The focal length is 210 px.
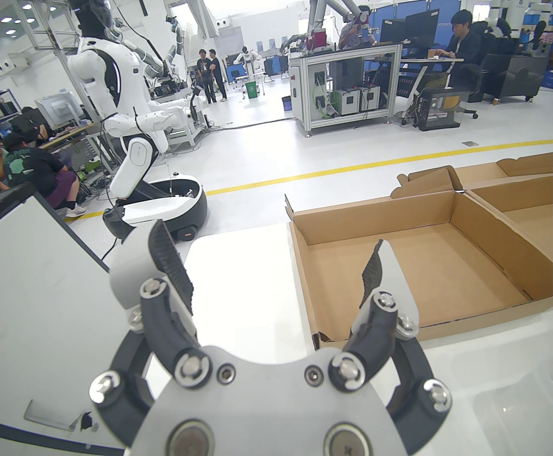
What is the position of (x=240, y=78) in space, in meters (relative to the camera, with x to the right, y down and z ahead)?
(-0.833, -4.385, 5.787)

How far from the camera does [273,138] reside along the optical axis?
3052 millimetres

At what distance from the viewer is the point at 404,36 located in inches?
90.52

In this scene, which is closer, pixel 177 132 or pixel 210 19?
pixel 177 132

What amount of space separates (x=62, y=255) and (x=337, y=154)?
7.989 ft

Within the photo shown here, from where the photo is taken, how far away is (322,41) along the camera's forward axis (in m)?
2.493

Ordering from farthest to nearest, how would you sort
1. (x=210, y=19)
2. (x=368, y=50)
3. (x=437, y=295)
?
(x=210, y=19), (x=368, y=50), (x=437, y=295)

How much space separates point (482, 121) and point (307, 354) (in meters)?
3.783

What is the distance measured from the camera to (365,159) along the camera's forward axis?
2.128 meters

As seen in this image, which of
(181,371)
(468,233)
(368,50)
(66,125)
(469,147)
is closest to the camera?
(181,371)

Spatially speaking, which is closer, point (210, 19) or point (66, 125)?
point (66, 125)

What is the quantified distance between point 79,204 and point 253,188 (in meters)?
2.294

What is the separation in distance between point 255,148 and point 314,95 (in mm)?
1045

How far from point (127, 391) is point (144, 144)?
1516mm

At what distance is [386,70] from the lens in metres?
2.659

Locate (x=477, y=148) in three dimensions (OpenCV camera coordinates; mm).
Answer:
(2130, -846, 1959)

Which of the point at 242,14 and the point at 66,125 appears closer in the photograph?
the point at 66,125

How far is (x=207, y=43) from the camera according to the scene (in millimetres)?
4946

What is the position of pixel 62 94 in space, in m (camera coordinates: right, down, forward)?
(-3.091, -2.027, 2.777)

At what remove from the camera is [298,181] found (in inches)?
79.31

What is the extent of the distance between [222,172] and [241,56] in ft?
15.565

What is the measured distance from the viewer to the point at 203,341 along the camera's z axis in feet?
1.009

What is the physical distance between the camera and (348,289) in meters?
0.325
